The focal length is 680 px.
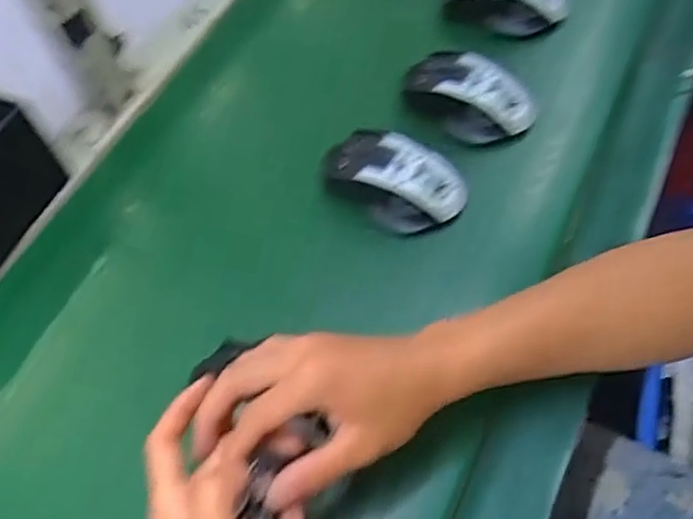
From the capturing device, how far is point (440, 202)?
0.527 meters

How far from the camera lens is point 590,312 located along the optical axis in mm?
421

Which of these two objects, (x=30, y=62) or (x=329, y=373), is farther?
(x=30, y=62)

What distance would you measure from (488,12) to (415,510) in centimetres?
45.1

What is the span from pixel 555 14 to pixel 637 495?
1.435 feet

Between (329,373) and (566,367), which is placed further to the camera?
(566,367)

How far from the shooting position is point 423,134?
0.569 metres

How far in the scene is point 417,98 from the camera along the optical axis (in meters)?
0.570

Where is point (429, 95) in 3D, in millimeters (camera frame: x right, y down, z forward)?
(69, -138, 570)

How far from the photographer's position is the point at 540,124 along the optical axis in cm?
57.0

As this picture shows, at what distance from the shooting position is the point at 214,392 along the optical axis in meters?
0.388

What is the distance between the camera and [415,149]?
0.532 m

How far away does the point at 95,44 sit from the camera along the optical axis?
0.576 metres

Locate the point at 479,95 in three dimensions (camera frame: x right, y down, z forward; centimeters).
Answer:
(11.0, -13.6, 56.1)

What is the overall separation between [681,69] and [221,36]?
18.34 inches

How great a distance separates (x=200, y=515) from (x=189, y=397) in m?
0.077

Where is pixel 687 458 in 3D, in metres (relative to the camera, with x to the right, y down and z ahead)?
(0.389, 0.227, 0.774)

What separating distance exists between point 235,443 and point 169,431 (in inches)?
1.57

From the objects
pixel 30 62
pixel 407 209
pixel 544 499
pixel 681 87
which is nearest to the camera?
pixel 544 499

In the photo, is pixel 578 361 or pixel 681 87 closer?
pixel 578 361

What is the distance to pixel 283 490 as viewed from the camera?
364mm

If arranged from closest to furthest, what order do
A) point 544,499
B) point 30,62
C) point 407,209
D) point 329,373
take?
1. point 329,373
2. point 544,499
3. point 407,209
4. point 30,62

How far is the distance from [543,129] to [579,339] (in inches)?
8.73
